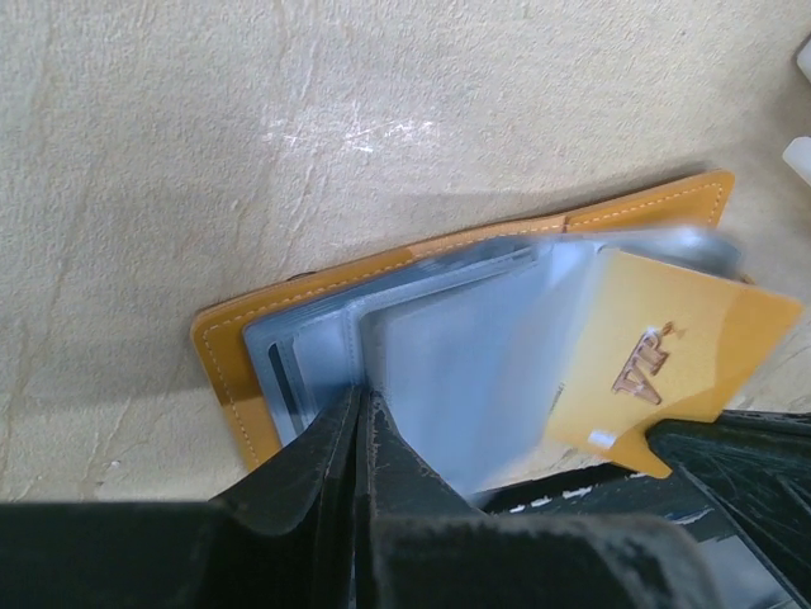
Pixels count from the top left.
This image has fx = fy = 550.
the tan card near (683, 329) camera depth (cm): 15.9
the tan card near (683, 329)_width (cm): 5.0
